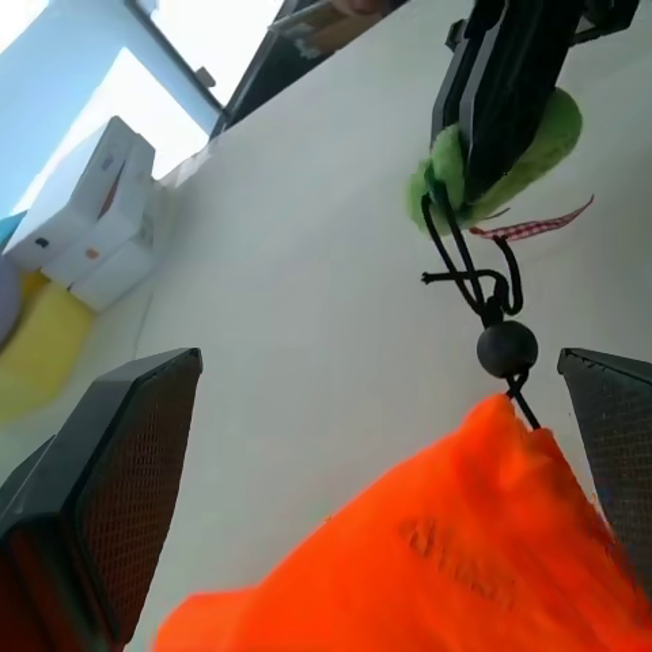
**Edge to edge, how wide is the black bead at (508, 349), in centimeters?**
1.6

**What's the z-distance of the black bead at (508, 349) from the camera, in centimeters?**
14.9

